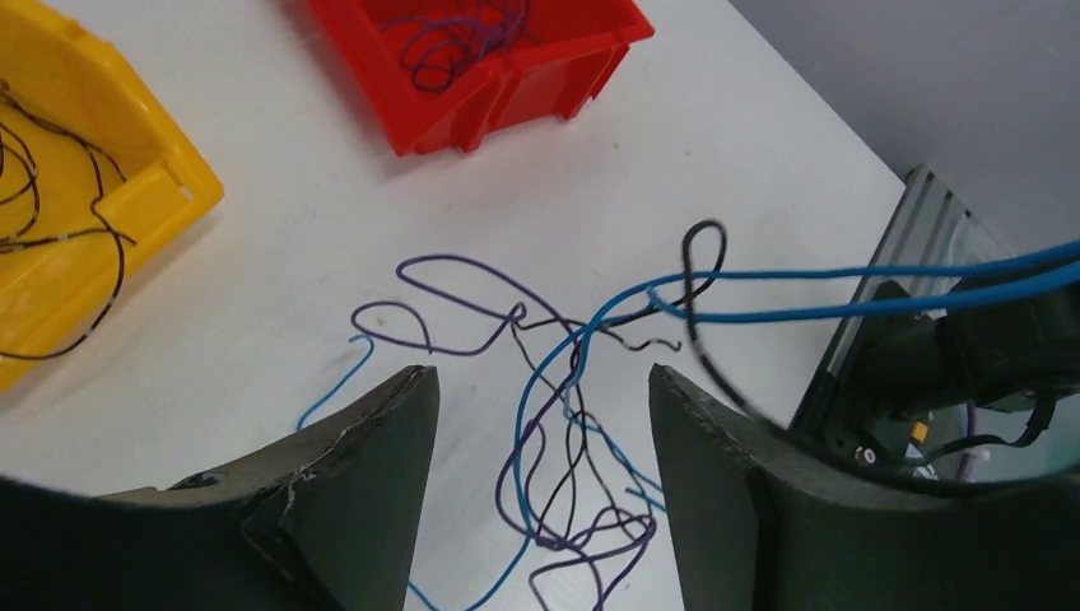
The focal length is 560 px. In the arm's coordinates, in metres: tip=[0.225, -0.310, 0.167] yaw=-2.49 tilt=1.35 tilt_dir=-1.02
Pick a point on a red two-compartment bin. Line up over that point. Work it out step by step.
Red two-compartment bin: pixel (534, 79)
Spot straight below the gripper: (423, 467)
Error right in the picture ≈ 0.029 m
Error up in the picture ≈ 0.213 m
Picture right, in the arm's axes = (cos(yaw), sin(yaw)) = (cos(-2.49), sin(-2.49)) = (-0.795, -0.606)
Picture up, in the arm's axes = (-sin(yaw), cos(yaw)) = (0.606, -0.795)
Move = error right × picture right + error up × picture up = 0.029 × (-0.795, -0.606) + 0.213 × (0.606, -0.795) = (0.106, -0.187) m
New position = tip + move = (0.225, -0.310) + (0.106, -0.187) = (0.331, -0.497) m
Distance to move = √(0.106² + (-0.187)²) = 0.215 m
Lined up before the move (within 0.02 m)? 0.215 ≥ 0.02, so no
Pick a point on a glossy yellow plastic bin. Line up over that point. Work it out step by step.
Glossy yellow plastic bin: pixel (69, 79)
Spot straight below the gripper: (423, 467)
Error right in the picture ≈ -0.168 m
Error up in the picture ≈ 0.129 m
Picture right, in the arm's axes = (cos(yaw), sin(yaw)) = (cos(-2.49), sin(-2.49)) = (-0.795, -0.606)
Picture up, in the arm's axes = (-sin(yaw), cos(yaw)) = (0.606, -0.795)
Move = error right × picture right + error up × picture up = -0.168 × (-0.795, -0.606) + 0.129 × (0.606, -0.795) = (0.212, -0.001) m
New position = tip + move = (0.225, -0.310) + (0.212, -0.001) = (0.437, -0.311) m
Distance to move = √(0.212² + (-0.001)²) = 0.212 m
Lined up before the move (within 0.02 m)? 0.212 ≥ 0.02, so no
